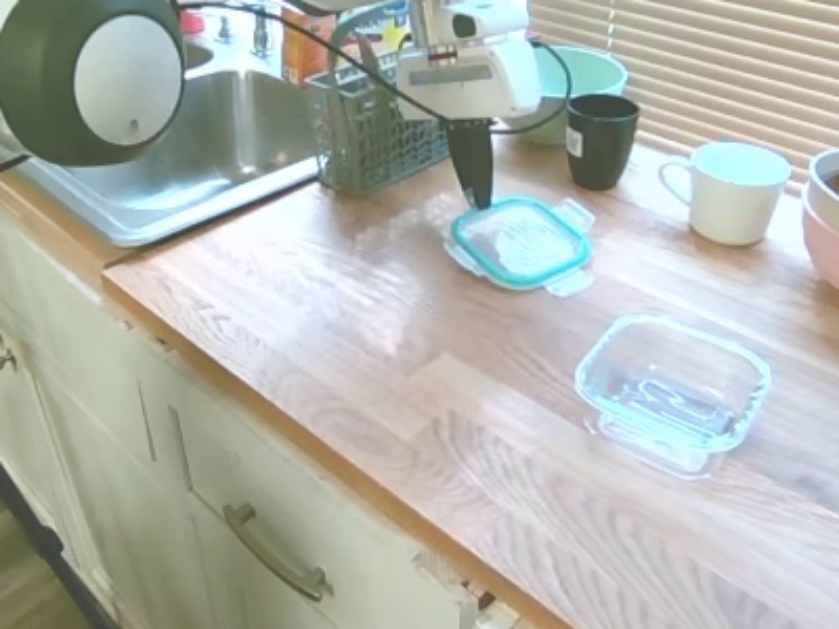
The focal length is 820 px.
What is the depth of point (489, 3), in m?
0.83
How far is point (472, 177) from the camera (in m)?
0.88
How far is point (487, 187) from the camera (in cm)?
88.7
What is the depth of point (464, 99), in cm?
84.3
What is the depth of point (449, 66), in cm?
85.3
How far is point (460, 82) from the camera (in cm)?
84.2
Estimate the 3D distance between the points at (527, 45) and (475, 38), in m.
0.05
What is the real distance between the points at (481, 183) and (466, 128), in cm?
6.1
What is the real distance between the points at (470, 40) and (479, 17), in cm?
2.5
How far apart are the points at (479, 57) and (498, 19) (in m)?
0.04
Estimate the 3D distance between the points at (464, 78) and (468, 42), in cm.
4.4
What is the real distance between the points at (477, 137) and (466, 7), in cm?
13.4
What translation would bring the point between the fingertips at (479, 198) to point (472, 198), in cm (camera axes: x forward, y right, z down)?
-0.9, -0.7, 0.0
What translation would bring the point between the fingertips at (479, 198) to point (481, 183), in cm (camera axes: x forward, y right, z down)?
-1.6, 0.1, -1.5
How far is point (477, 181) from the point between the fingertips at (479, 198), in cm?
2.7
